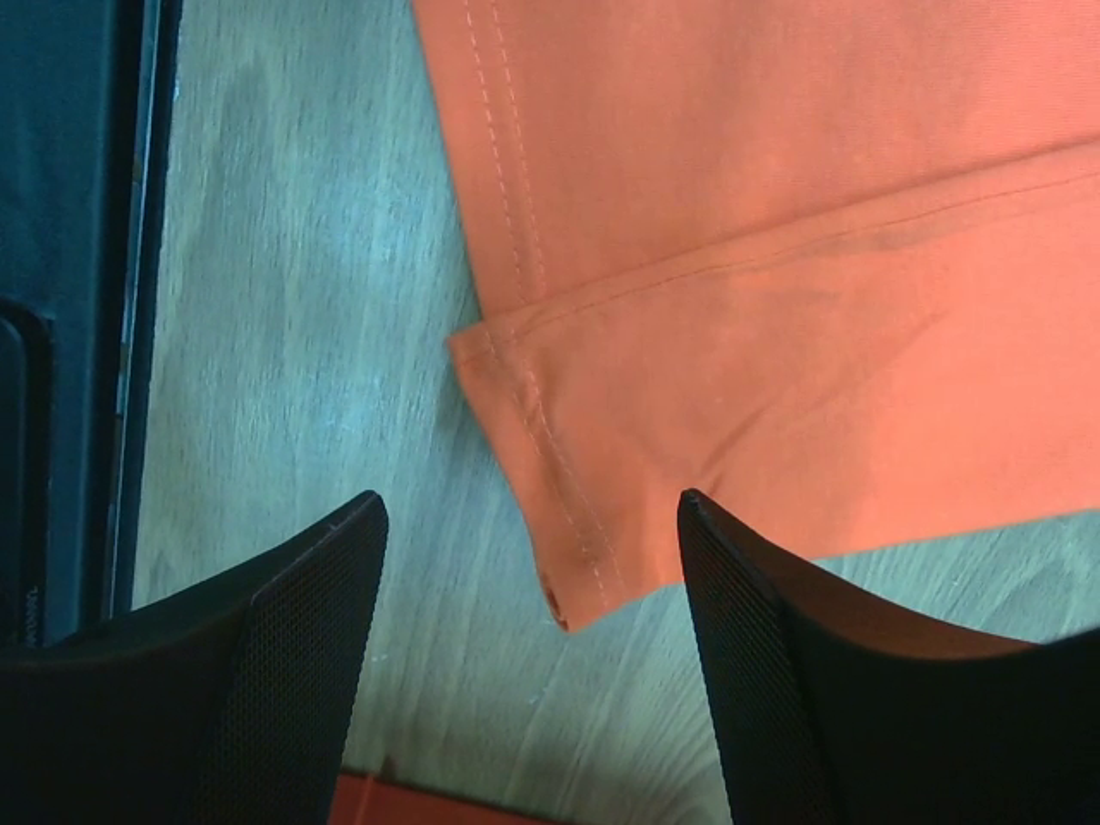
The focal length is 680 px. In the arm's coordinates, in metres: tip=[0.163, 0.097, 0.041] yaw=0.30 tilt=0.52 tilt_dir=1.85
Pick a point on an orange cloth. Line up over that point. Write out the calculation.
Orange cloth: pixel (784, 236)
Where the gripper would land: (530, 451)
Offset right in the image ~ 0.061 m
Offset up in the image ~ 0.053 m
Image right, in the arm's axes = (cos(yaw), sin(yaw)) = (cos(0.30), sin(0.30)) = (0.955, 0.296)
Image up, in the arm's axes = (-sin(yaw), cos(yaw)) = (-0.296, 0.955)
Move = offset right * image right + offset up * image up = 0.061 * (0.955, 0.296) + 0.053 * (-0.296, 0.955) = (0.043, 0.069) m
Goal = tip + move = (0.163, 0.097) + (0.043, 0.069) = (0.206, 0.166) m
Length of the move = sqrt(0.043**2 + 0.069**2) = 0.081 m
Already lined up (within 0.02 m)? 0.081 >= 0.02, so no
